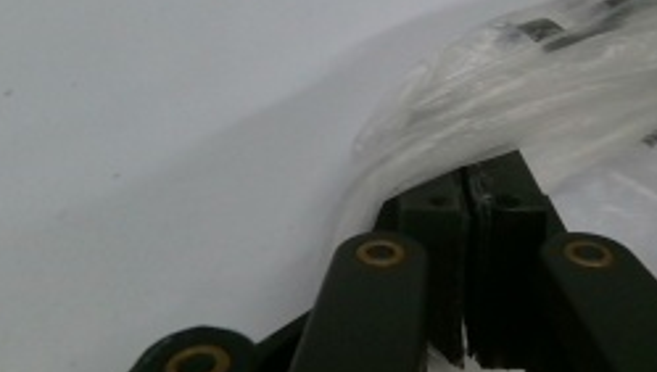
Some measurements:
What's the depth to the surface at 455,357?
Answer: Around 8.4cm
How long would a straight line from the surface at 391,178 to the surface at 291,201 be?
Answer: Around 2.5cm
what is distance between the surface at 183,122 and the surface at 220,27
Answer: Around 2.3cm
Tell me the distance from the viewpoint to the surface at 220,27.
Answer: Around 12.4cm
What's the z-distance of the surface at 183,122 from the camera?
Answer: Around 11.7cm
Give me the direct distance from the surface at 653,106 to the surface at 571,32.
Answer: Around 2.4cm
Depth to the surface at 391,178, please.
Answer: Around 9.7cm
